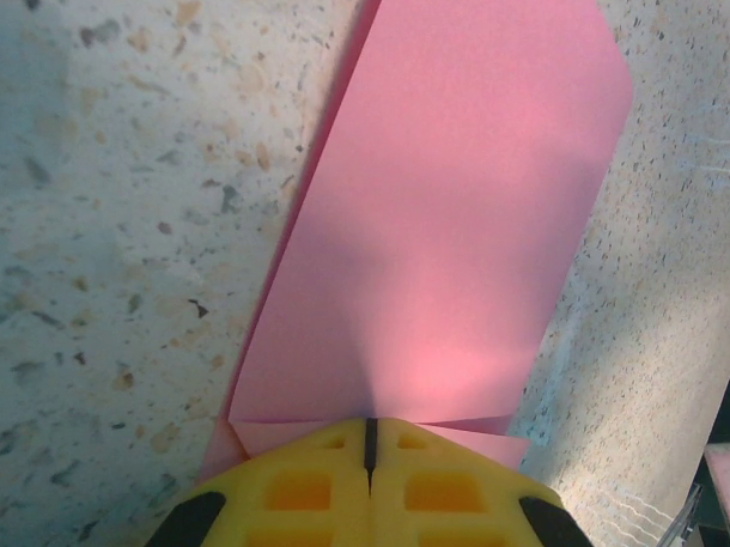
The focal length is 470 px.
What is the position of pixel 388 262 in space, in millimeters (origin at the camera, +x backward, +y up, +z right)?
(-85, 2, 4)

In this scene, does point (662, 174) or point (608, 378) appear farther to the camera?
point (608, 378)

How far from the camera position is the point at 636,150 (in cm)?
15.1

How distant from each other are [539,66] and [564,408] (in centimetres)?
12.3

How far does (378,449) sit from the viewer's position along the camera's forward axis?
0.248ft

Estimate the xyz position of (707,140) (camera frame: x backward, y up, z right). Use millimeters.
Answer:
(-203, 58, 151)

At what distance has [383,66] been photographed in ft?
0.239

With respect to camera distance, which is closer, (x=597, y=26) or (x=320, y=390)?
(x=320, y=390)

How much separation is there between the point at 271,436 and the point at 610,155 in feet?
0.410

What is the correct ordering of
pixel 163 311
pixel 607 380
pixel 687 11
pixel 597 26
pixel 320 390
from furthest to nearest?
pixel 607 380 → pixel 687 11 → pixel 597 26 → pixel 320 390 → pixel 163 311

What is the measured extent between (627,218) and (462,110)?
0.106m

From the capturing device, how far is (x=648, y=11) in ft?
0.428

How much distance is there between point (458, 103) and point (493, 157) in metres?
0.017

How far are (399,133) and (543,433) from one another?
0.130 m

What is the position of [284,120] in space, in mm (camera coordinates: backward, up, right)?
(-64, 21, -11)

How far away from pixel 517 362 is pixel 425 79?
0.085 meters

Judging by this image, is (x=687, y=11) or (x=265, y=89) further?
(x=687, y=11)

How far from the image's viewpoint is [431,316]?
9.8cm

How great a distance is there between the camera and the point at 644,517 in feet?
1.191

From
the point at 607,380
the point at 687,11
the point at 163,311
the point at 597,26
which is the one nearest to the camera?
the point at 163,311

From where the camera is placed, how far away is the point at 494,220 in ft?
0.344

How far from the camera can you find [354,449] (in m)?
0.076

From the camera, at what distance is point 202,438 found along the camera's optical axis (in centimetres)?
6.9
